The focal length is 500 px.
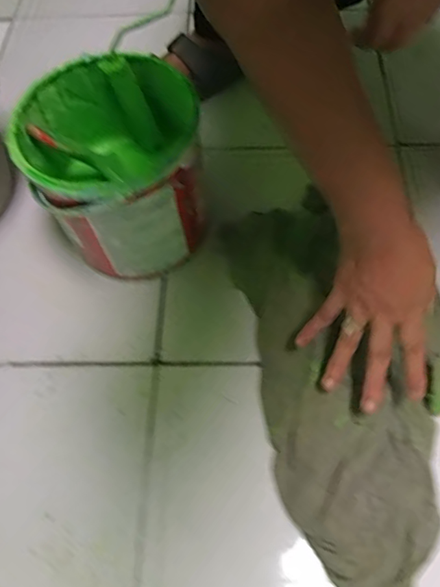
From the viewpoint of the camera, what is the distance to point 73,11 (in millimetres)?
883

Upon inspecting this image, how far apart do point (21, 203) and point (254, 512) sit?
480mm

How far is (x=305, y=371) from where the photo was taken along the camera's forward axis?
518mm

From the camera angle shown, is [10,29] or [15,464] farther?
[10,29]

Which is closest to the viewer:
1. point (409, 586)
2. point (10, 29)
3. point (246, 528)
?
point (409, 586)

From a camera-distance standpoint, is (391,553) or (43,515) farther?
(43,515)

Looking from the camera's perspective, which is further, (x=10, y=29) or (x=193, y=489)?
(x=10, y=29)

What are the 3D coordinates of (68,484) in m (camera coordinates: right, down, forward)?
(-0.150, 0.188, 0.528)

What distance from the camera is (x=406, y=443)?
501 millimetres

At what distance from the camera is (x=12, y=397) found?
1.873ft

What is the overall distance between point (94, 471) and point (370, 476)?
0.895 ft

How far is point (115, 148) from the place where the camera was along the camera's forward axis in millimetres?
608

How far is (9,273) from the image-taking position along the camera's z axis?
0.643 meters

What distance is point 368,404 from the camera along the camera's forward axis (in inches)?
18.29

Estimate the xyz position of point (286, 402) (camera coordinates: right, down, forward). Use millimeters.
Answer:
(68, 109, 519)

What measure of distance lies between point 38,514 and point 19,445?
7.2 centimetres

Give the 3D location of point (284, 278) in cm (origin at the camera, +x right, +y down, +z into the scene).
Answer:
(7.3, -1.8, 55.7)

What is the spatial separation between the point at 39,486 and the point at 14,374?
0.126m

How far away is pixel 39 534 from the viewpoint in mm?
507

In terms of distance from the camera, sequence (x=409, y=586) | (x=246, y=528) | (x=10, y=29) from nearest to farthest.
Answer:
(x=409, y=586) → (x=246, y=528) → (x=10, y=29)

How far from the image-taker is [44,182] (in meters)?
0.450

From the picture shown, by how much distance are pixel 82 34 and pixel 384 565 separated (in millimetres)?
913
